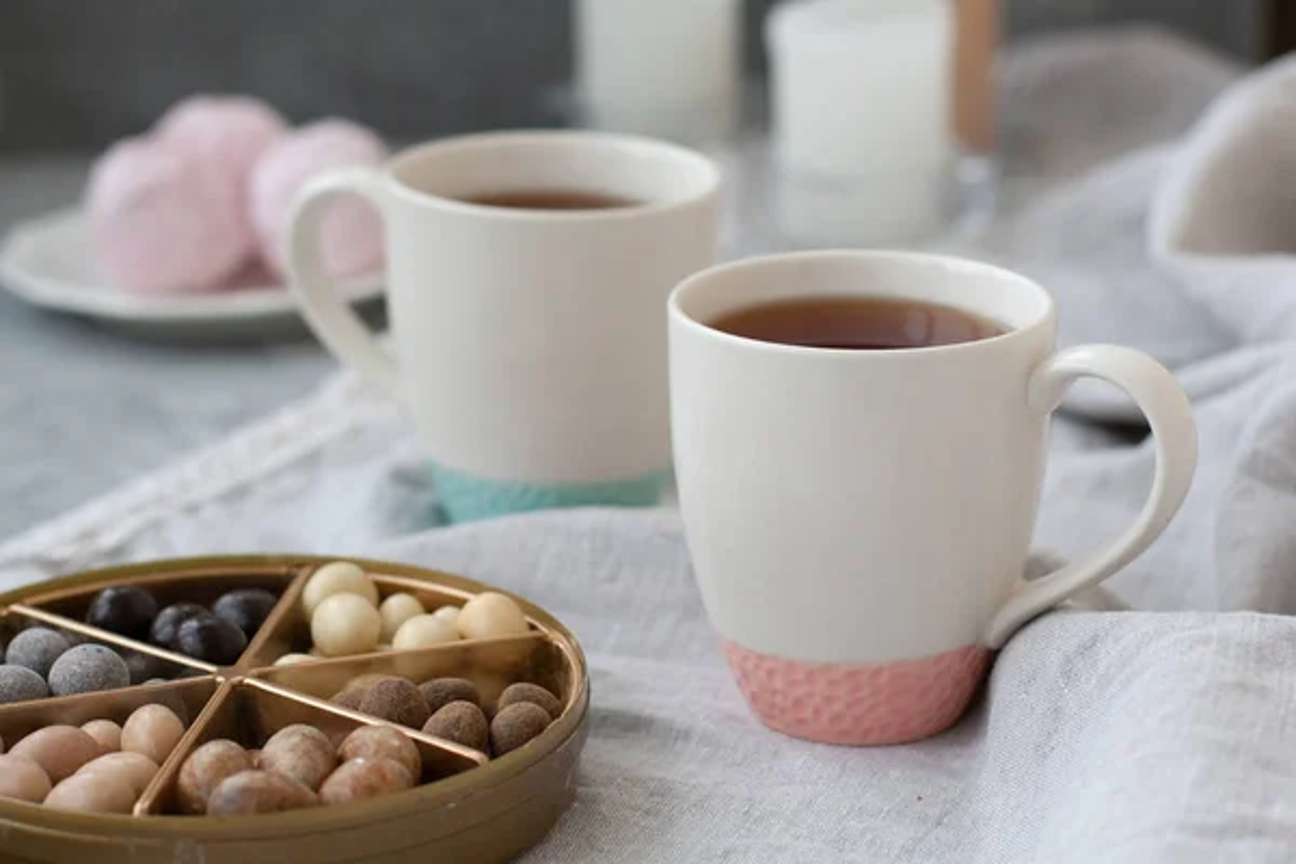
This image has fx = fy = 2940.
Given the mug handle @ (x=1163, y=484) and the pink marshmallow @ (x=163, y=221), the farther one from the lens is the pink marshmallow.
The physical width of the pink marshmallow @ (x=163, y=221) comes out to 6.0 centimeters.
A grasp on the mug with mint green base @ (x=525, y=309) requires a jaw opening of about 10.2 centimeters.
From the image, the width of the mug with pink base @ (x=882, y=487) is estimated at 10.5 centimeters.
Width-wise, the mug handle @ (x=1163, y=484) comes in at 4.0 centimeters.
